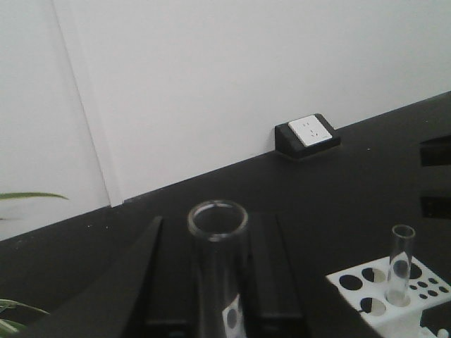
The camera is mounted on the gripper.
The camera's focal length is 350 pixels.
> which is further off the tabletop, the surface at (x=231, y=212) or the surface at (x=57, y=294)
It's the surface at (x=231, y=212).
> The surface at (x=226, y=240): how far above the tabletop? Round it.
Its height is 32 cm.
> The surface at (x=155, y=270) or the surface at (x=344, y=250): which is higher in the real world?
It's the surface at (x=155, y=270).
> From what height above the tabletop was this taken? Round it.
It's 38 cm up.
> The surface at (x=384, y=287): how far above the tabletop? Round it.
It's 9 cm up.
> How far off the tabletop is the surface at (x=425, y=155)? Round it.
Its height is 24 cm.
